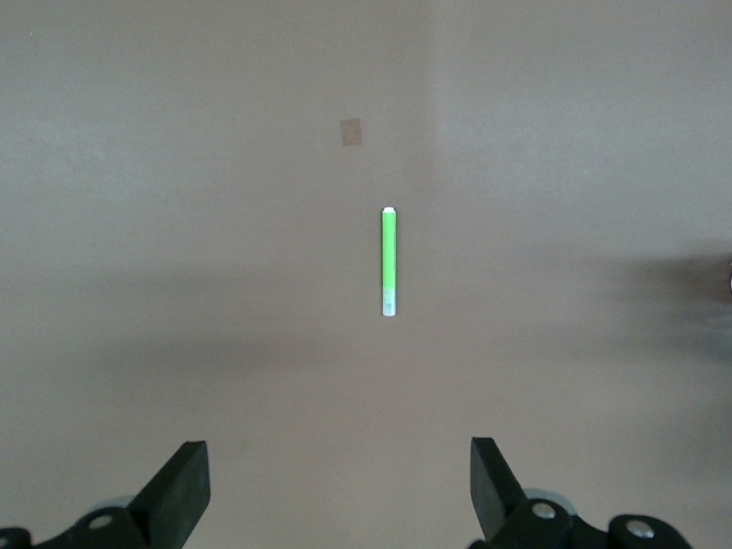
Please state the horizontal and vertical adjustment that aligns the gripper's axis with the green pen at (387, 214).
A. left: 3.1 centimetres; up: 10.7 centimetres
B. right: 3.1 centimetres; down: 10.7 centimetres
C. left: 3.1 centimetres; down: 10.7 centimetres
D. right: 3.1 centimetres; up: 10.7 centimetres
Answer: D
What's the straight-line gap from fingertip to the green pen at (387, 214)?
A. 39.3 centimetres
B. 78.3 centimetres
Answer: A
